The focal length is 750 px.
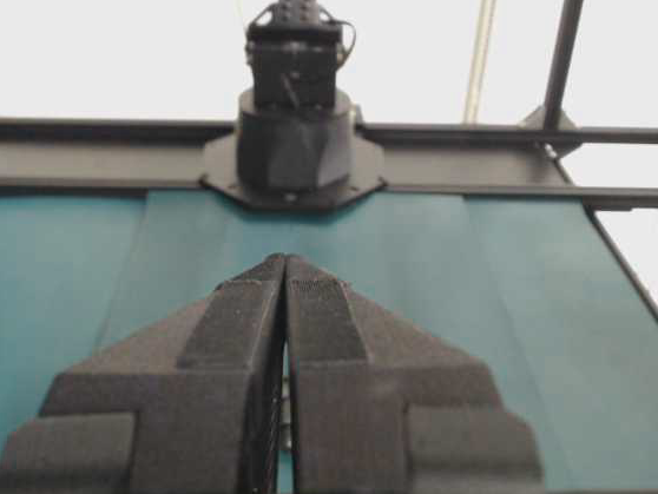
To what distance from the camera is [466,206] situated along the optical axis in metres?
0.753

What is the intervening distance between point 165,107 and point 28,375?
738mm

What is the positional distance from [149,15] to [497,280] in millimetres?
713

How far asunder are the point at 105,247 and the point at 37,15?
0.603m

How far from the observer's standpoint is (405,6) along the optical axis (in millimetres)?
1160

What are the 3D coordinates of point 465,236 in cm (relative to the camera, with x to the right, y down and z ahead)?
(12.4, -1.0, 68.9)

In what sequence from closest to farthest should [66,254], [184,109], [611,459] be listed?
[611,459] < [66,254] < [184,109]

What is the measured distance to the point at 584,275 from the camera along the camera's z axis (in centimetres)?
65.2

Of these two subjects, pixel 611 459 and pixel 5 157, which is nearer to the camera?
pixel 611 459

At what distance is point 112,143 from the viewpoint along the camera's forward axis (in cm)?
85.0

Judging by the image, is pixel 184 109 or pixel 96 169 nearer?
pixel 96 169

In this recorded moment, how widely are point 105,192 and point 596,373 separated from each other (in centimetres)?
48.8

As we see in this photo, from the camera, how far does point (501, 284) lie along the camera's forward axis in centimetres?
63.4

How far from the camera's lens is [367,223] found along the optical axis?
700 millimetres

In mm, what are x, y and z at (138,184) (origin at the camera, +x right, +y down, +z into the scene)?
(-191, -63, 746)

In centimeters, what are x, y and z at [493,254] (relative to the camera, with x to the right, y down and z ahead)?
(14.8, 0.6, 67.9)

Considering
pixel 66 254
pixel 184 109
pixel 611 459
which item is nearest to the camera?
pixel 611 459

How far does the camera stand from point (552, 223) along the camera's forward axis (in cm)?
73.2

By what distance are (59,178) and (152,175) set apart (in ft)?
0.307

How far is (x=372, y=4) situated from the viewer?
1.161 meters

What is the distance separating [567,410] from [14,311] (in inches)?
16.26

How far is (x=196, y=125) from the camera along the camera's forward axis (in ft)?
2.822
